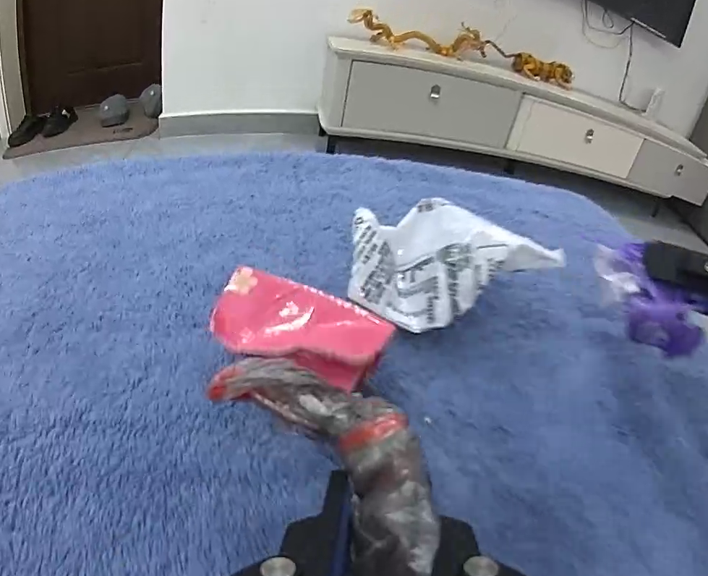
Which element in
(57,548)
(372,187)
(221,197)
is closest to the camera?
(57,548)

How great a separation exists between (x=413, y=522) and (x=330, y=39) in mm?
1544

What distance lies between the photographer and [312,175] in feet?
1.094

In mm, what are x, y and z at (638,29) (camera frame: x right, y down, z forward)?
(1182, -1208, 1401)

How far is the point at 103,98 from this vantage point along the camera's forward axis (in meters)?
1.882

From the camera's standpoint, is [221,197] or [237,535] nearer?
[237,535]

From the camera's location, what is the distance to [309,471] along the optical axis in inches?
6.08

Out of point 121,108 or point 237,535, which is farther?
point 121,108

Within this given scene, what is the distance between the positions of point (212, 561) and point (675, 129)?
249.9cm

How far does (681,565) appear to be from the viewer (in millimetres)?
129

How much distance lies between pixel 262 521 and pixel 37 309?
17.4 centimetres

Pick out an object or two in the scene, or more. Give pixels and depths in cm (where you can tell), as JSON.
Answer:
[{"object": "blue rug", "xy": [25, 423], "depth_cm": 15.0}, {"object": "red packet", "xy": [300, 329], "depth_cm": 15.6}, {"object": "clear wrapper", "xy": [380, 481]}]

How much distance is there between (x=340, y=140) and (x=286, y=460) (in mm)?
1489

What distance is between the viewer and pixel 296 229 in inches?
10.81

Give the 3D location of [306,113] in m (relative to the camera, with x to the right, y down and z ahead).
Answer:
(-0.184, -0.676, 1.610)

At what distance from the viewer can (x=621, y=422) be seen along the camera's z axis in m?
0.189

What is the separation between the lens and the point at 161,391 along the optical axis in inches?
6.84

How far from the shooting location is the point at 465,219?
21.6cm
